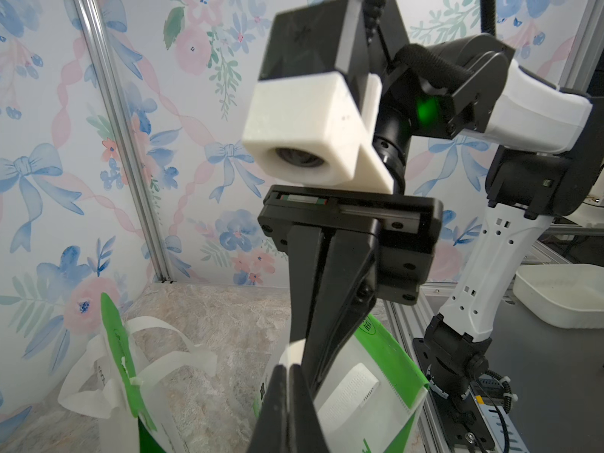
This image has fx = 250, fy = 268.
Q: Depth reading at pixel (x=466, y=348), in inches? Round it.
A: About 16 inches
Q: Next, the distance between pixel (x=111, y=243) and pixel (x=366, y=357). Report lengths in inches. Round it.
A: About 27 inches
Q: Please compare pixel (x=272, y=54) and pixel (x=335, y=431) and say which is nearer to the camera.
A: Pixel (x=272, y=54)
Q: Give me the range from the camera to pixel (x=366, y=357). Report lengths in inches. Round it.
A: About 11 inches
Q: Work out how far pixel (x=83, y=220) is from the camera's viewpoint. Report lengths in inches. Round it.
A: About 22 inches
